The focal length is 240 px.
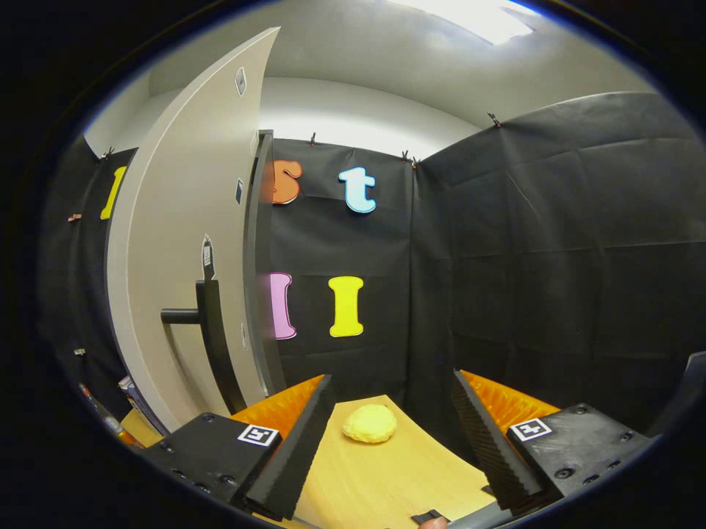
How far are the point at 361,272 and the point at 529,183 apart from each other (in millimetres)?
559

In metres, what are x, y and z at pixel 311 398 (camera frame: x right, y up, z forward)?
(-0.025, -0.081, 0.107)

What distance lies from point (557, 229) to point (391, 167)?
2.105ft

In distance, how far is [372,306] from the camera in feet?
2.423

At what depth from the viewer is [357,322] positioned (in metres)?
0.718

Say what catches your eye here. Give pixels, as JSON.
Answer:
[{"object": "door", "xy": [189, 243]}]

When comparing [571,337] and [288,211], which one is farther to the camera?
[288,211]

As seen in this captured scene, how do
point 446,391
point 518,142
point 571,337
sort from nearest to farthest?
point 571,337
point 518,142
point 446,391

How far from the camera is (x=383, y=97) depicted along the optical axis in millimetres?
1001

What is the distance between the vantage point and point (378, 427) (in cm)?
35.3

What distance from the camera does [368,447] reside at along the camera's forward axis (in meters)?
0.335

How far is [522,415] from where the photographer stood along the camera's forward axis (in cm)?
6.2

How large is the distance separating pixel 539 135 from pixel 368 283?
0.697 meters

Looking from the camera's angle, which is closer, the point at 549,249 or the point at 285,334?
the point at 549,249

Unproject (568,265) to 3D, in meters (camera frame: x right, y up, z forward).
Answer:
(0.418, 0.001, 0.321)

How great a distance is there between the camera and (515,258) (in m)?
0.443

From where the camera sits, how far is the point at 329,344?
26.86 inches

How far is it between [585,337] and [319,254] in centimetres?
72.2
